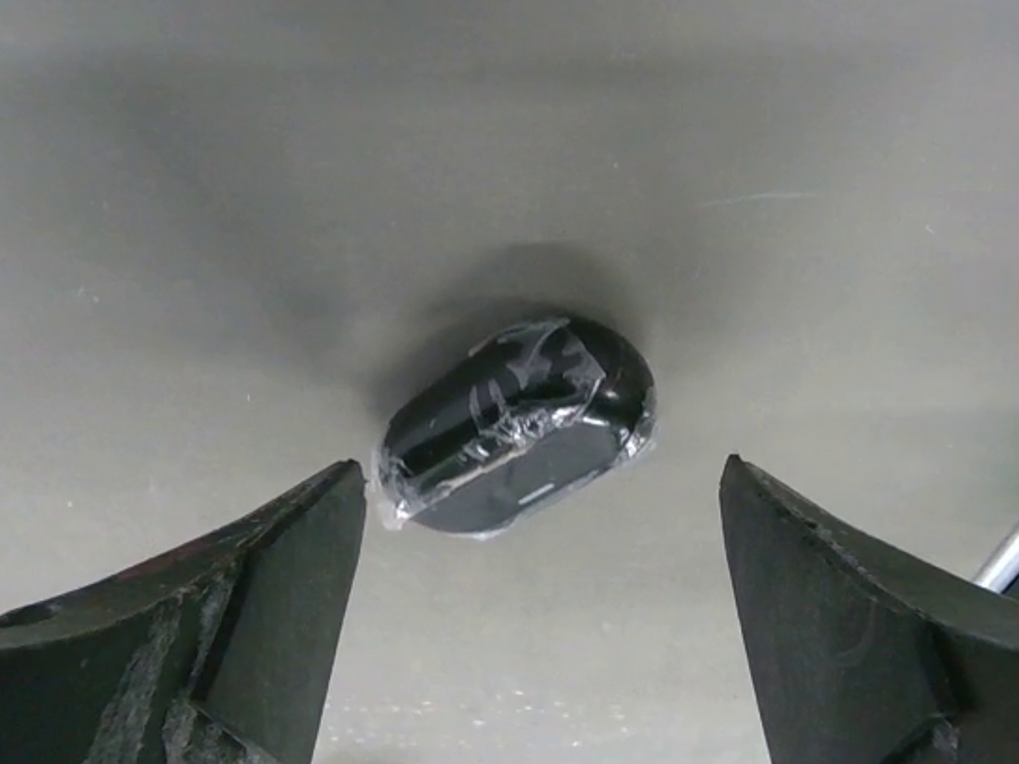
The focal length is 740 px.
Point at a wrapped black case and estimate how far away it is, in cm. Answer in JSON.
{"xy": [515, 421], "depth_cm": 14.0}
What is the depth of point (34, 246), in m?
0.136
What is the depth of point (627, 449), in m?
0.148
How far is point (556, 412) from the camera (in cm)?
13.8
